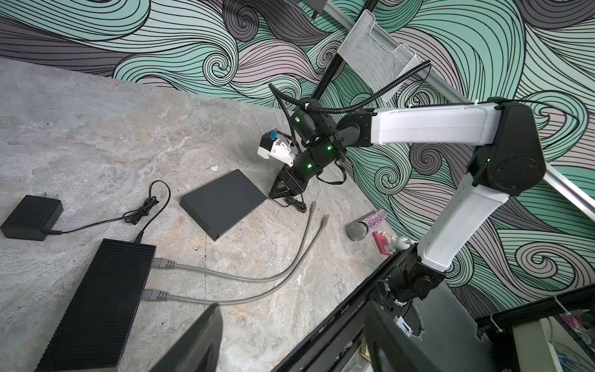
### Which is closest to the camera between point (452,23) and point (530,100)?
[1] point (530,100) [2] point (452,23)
1

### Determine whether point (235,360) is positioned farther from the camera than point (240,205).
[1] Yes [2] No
2

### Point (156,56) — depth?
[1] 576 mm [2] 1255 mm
1

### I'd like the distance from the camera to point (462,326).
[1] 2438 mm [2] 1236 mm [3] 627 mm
3

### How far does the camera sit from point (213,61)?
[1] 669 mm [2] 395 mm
1

